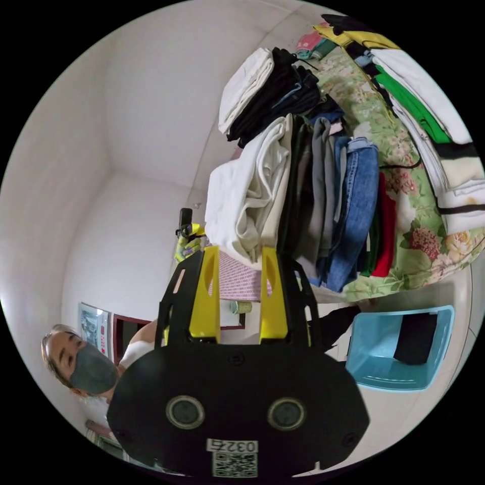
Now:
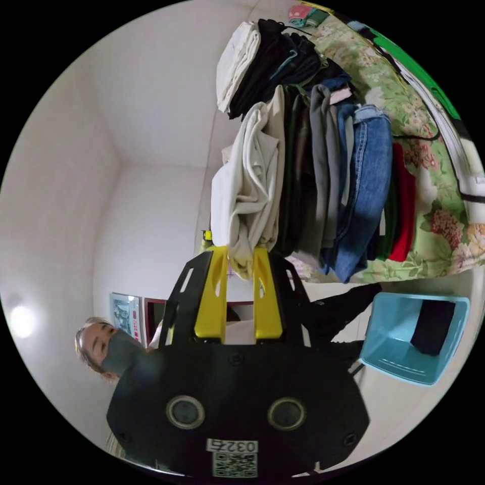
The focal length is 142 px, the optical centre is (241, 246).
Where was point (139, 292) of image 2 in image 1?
[109, 307]
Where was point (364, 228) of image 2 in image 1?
[355, 240]
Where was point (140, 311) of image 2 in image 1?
[108, 328]
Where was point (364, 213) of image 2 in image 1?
[355, 227]
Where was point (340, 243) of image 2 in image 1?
[333, 254]
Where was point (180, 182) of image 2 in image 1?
[164, 199]
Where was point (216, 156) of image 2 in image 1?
[202, 179]
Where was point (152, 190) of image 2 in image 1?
[136, 202]
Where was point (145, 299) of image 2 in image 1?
[115, 316]
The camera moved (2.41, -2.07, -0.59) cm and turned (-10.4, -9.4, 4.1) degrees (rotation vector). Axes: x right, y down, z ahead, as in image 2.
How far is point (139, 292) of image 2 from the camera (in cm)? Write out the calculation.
In image 1: (109, 307)
Lens distortion: too large to triangulate
Depth ~ 166.6 cm
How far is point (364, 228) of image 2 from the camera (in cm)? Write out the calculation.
In image 1: (355, 240)
Lens distortion: too large to triangulate
Depth ~ 10.8 cm
